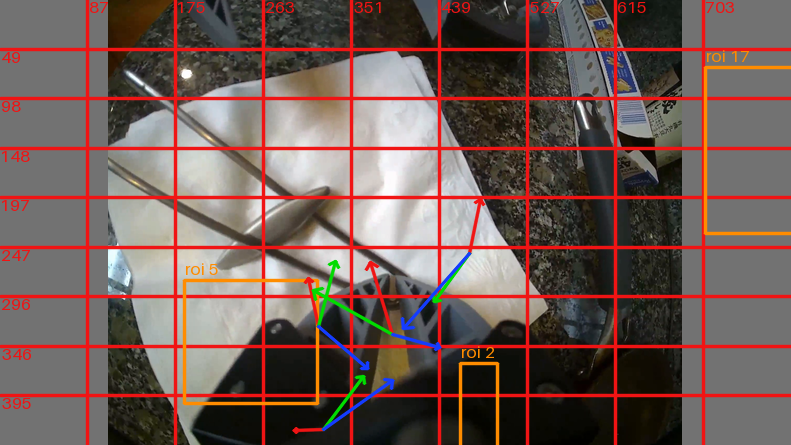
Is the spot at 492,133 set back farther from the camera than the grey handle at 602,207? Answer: Yes.
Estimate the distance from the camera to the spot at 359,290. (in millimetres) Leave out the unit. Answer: 97
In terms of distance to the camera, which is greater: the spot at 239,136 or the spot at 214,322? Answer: spot at 239,136
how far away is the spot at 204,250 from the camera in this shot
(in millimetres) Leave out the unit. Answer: 94
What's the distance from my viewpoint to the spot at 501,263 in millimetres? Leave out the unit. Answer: 128
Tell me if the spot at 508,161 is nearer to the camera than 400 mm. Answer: Yes.
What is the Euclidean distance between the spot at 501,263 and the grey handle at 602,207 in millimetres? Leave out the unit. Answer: 88
